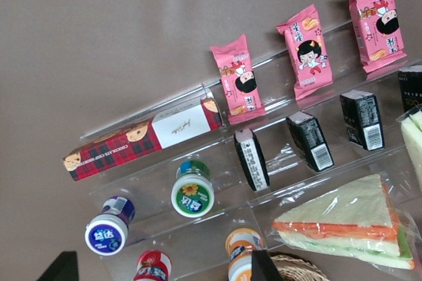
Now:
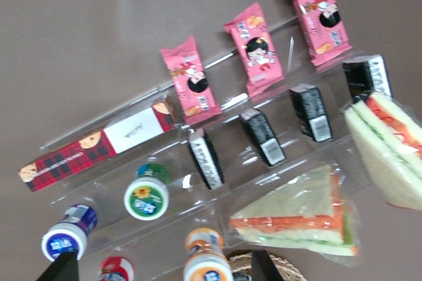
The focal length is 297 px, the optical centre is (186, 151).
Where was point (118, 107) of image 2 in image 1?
[160, 101]
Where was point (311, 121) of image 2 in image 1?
[364, 129]
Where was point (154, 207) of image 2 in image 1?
[199, 205]
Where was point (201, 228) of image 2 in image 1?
[243, 228]
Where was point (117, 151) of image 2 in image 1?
[162, 146]
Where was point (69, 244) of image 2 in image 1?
[112, 235]
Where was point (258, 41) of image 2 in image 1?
[312, 44]
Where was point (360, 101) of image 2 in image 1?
[419, 112]
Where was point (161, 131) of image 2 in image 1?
[209, 129]
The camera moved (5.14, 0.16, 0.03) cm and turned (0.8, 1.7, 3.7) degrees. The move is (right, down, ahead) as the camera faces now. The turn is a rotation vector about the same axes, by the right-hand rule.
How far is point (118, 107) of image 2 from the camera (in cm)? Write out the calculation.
In image 1: (160, 101)
Lens distortion: small
Corrected for the turn = (160, 101) rotated by (-0.8, -1.7, -3.7) degrees = (148, 107)
Parallax in x = 148 - 118 = 30 px
Pixels from centre = 148 - 186 = -38 px
Depth = (focal length * move right - pixels from centre * move ahead) / parallax = (297 * 5.14 - (-38) * 0.03) / 30 = (1526.58 - (-1.14)) / 30 = 1527.72 / 30 = 50.9 cm
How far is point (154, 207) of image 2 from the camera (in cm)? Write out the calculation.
In image 1: (199, 205)
Lens distortion: small
Corrected for the turn = (199, 205) rotated by (-0.8, -1.7, -3.7) degrees = (194, 209)
Parallax in x = 194 - 154 = 40 px
Pixels from centre = 194 - 186 = 8 px
Depth = (focal length * move right - pixels from centre * move ahead) / parallax = (297 * 5.14 - 8 * 0.03) / 40 = (1526.58 - 0.24) / 40 = 1526.34 / 40 = 38.2 cm
